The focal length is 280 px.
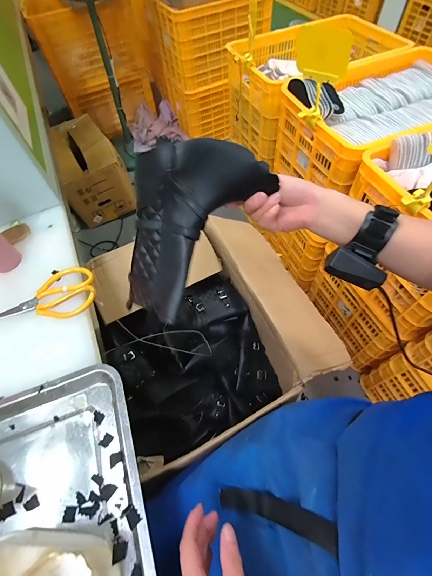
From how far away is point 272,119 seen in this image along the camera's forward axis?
1034mm

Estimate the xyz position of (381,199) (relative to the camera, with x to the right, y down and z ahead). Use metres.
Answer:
(0.414, -0.222, 0.697)

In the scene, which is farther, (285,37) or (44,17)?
(44,17)

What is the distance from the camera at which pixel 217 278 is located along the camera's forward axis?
2.758 ft

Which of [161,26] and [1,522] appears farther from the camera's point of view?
[161,26]

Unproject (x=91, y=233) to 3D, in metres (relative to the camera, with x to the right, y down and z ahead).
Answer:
(-0.762, -0.334, 1.706)

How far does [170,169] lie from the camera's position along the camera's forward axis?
318 millimetres

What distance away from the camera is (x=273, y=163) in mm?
1158

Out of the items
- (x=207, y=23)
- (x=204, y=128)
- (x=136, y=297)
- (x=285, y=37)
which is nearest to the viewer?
(x=136, y=297)

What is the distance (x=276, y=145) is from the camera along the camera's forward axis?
110.1cm

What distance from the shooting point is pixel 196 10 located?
143.5cm

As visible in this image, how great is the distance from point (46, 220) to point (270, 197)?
0.512m

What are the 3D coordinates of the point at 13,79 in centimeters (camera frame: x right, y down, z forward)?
(-116.6, -120.2, 160.5)

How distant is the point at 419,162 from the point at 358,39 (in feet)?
2.866

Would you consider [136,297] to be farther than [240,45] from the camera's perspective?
No

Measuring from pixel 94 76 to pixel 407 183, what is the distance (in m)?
2.034

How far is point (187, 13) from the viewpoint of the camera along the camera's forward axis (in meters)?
1.431

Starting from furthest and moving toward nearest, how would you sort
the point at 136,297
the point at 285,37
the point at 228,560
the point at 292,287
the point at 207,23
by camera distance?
the point at 207,23 → the point at 285,37 → the point at 292,287 → the point at 136,297 → the point at 228,560

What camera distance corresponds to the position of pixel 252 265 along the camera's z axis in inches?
26.67

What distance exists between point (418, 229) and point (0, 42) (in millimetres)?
2244

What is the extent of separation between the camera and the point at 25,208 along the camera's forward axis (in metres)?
0.608

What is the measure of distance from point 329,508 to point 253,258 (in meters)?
0.513

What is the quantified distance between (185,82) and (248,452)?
6.273 feet
